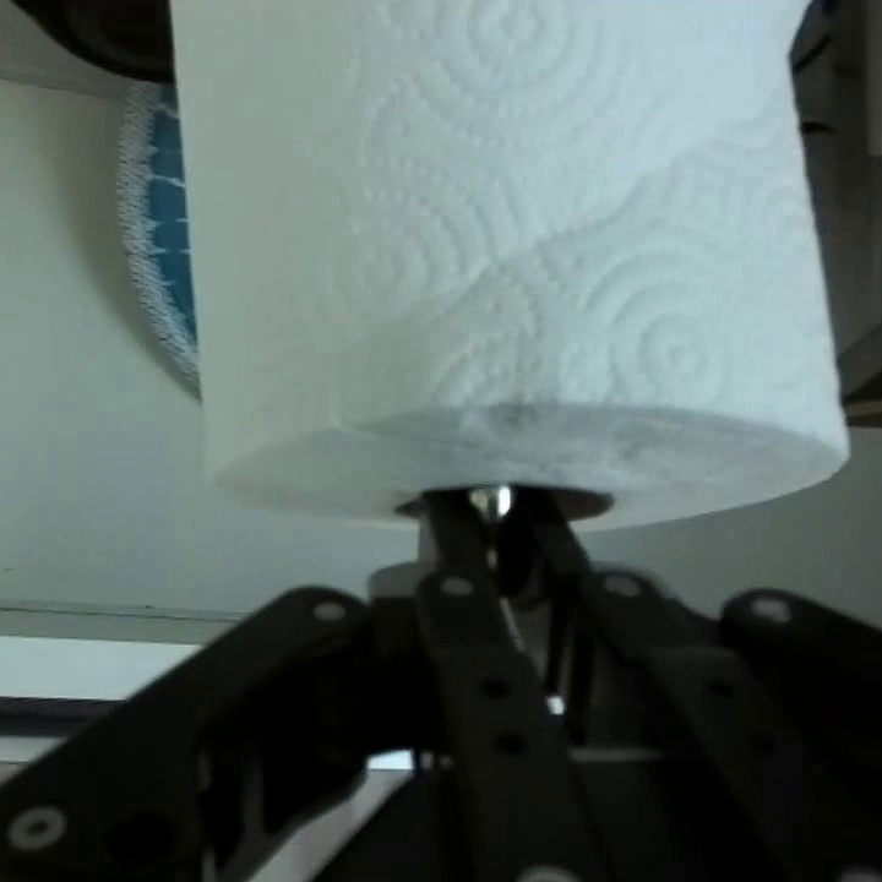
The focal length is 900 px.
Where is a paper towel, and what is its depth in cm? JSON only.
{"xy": [511, 279], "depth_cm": 12.9}
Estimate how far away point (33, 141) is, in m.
0.679
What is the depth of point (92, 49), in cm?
50.6
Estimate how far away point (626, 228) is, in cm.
13.1
